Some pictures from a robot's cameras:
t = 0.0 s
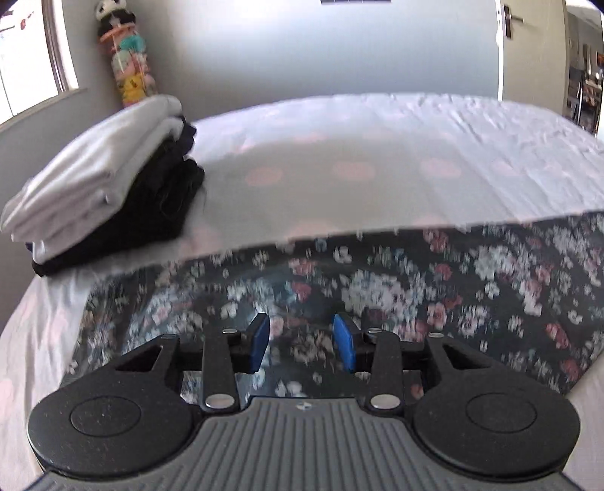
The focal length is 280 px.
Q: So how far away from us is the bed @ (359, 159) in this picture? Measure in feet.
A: 1.6 ft
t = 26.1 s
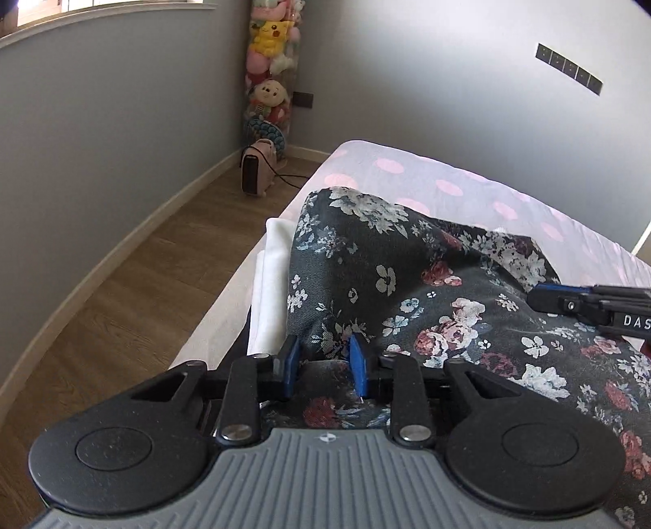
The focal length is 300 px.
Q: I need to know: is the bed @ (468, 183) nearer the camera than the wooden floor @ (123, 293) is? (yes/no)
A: yes
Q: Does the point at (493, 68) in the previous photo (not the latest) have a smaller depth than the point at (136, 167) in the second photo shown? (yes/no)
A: no
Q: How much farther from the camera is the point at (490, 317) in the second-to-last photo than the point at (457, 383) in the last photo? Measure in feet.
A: 0.4 ft
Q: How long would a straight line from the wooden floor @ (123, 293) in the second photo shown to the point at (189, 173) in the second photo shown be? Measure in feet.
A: 2.1 ft
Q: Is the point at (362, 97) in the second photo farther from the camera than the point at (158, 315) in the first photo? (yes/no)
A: yes
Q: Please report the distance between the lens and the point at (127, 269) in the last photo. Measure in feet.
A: 3.2 ft
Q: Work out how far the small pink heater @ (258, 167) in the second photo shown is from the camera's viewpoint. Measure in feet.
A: 4.2 ft
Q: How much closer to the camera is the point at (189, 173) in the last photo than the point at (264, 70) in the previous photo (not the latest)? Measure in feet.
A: 0.9 ft
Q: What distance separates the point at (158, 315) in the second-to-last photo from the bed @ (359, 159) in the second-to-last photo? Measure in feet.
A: 1.4 ft
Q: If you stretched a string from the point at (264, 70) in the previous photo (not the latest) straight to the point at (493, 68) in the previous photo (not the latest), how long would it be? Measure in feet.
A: 5.1 ft
